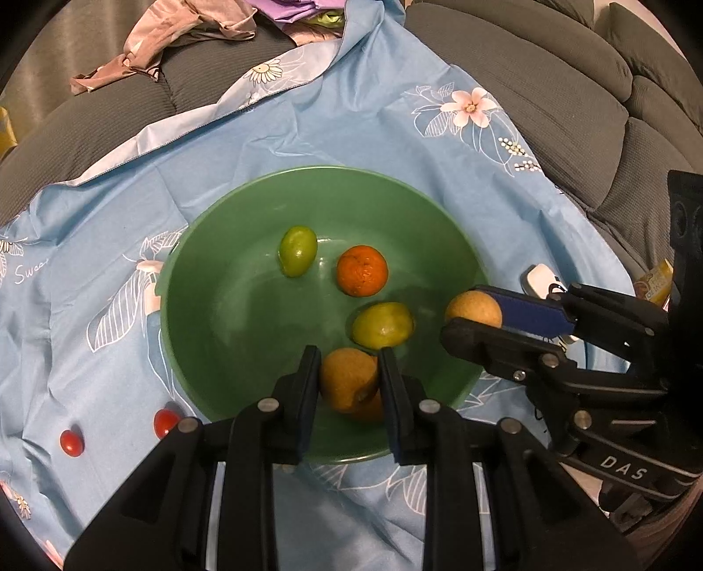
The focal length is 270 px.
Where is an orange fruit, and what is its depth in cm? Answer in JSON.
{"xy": [362, 268], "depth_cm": 20.6}
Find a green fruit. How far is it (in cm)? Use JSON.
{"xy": [296, 251], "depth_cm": 21.9}
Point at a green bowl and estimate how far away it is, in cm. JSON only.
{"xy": [237, 324], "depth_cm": 19.8}
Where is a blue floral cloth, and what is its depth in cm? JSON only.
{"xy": [342, 512], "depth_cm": 12.4}
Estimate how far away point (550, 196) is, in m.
0.35
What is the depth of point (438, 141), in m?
0.42
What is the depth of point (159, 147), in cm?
31.3
